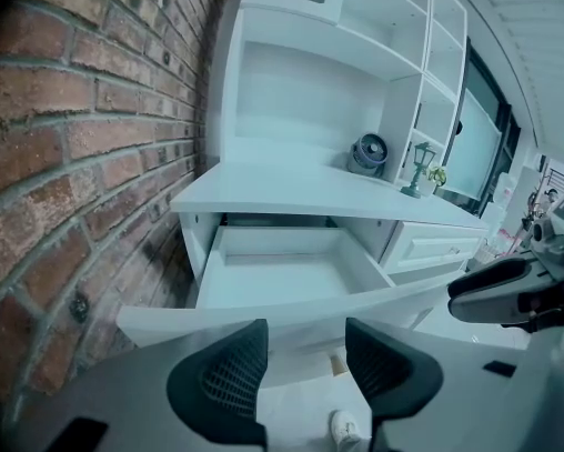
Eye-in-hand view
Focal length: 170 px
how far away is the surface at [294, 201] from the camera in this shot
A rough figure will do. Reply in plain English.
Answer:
The camera sees the surface at [294, 201] at a depth of 0.25 metres.
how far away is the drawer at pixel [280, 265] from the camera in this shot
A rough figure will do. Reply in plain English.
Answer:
The camera sees the drawer at pixel [280, 265] at a depth of 0.41 metres.
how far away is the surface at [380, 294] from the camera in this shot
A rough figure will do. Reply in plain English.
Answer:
The camera sees the surface at [380, 294] at a depth of 0.11 metres.
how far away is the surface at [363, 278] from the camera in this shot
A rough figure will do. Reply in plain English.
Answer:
The camera sees the surface at [363, 278] at a depth of 0.34 metres.
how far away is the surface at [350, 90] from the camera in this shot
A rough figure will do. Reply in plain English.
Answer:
The camera sees the surface at [350, 90] at a depth of 0.70 metres.
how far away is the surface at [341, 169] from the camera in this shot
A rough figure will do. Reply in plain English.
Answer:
The camera sees the surface at [341, 169] at a depth of 0.73 metres.
